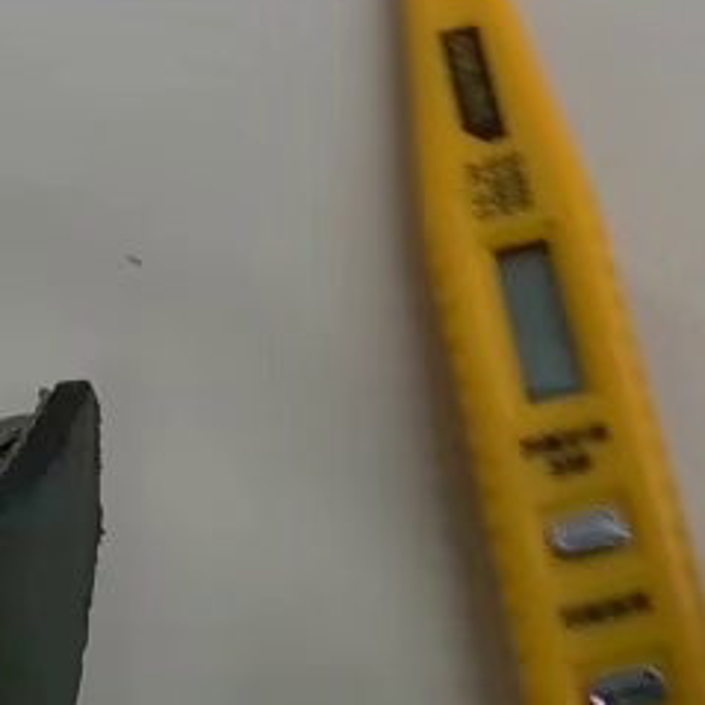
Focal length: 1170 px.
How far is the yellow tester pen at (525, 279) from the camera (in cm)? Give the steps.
Actual size ≈ 1.8 cm
Opposite edges: (436, 302), (608, 259)
Apparent size = √((608 - 436)² + (302 - 259)²) = 177 px
Depth = focal length × actual size / apparent size = 1170 × 1.8 / 177 = 11.9 cm
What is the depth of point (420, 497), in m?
0.116
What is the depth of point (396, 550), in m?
0.114
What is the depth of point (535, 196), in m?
0.121
